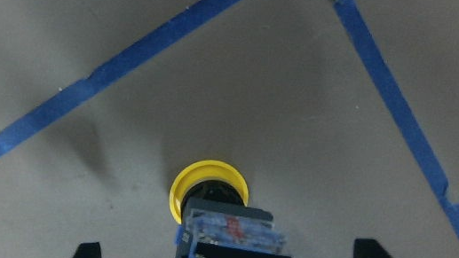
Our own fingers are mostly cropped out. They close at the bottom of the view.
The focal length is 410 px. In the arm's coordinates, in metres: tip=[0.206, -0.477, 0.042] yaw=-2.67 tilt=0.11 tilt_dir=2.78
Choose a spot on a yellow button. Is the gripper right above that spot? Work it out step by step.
Yellow button: pixel (183, 183)
Spot straight below the gripper: (224, 249)
Offset right in the image ≈ -0.013 m
Offset up in the image ≈ 0.010 m
Image right, in the arm's axes = (cos(yaw), sin(yaw)) = (cos(-2.67), sin(-2.67)) = (-0.891, -0.454)
Image up, in the arm's axes = (-sin(yaw), cos(yaw)) = (0.454, -0.891)
Move = offset right × image right + offset up × image up = -0.013 × (-0.891, -0.454) + 0.010 × (0.454, -0.891) = (0.016, -0.003) m
Target = tip + move = (0.206, -0.477) + (0.016, -0.003) = (0.222, -0.480) m
Length of the move = √(0.016² + (-0.003)²) = 0.016 m
Lined up (within 0.02 m)? 0.016 < 0.02, so yes
